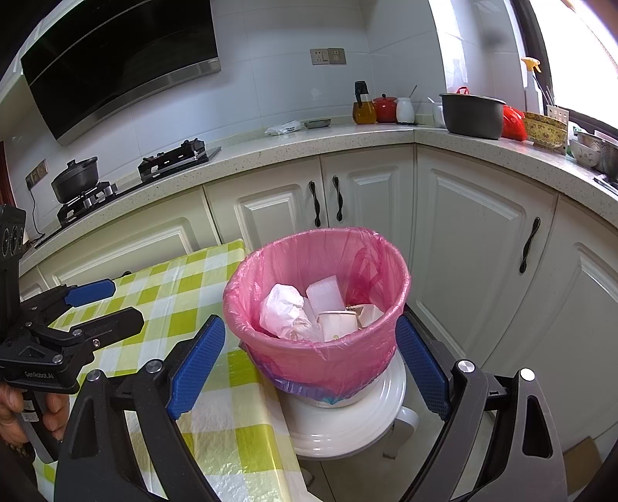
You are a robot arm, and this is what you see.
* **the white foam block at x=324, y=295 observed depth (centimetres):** 37.6
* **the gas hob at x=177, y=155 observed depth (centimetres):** 62.1
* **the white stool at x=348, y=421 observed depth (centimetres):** 31.3
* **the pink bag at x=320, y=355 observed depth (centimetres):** 20.6
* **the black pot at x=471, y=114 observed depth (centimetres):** 38.2
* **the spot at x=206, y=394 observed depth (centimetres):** 24.3
